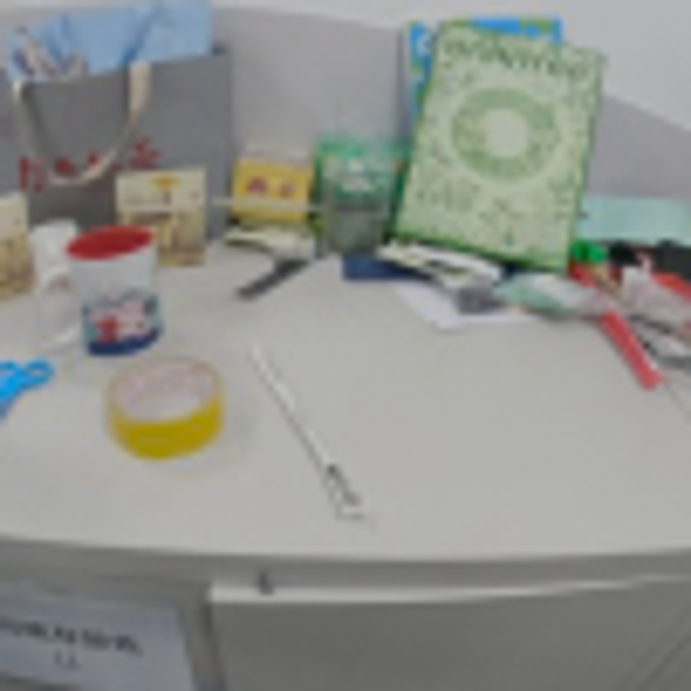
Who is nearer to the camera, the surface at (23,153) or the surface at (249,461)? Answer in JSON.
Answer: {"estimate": "surface at (249,461)"}
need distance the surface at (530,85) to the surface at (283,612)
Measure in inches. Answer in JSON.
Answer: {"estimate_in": 24.8}
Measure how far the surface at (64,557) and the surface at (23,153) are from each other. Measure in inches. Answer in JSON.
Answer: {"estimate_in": 20.0}
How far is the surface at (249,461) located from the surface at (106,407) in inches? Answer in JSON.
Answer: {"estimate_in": 4.6}
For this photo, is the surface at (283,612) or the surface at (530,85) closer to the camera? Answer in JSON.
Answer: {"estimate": "surface at (283,612)"}
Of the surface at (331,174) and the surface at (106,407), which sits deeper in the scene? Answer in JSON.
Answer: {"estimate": "surface at (331,174)"}
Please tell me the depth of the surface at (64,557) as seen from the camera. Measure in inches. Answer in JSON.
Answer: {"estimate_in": 13.0}
